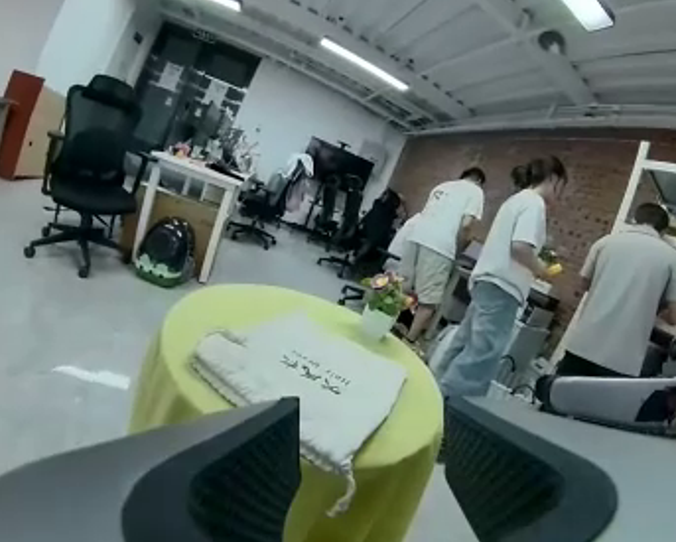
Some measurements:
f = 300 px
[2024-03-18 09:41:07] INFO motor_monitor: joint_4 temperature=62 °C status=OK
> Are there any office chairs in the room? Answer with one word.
Yes
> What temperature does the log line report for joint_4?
The log line reports a temperature of 62 °C for joint_4.
> Work out whether the point at <606, 249> or the drawstring located at <343, 487> is the more distant one.
the point at <606, 249>
> Length of the straight line joining the drawstring located at <343, 487> and the point at <568, 320>?
2.49 meters
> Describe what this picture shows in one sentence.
A gripper faces a round table with a yellow-green cloth, a drawstring bag and a small pot of flowers, in an office where several people stand near a brick wall.
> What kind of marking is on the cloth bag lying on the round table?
The bag has dark handwriting-style lettering printed on it.
> The point at <377, 180> is how far from the point at <229, 103>?
2.75 meters
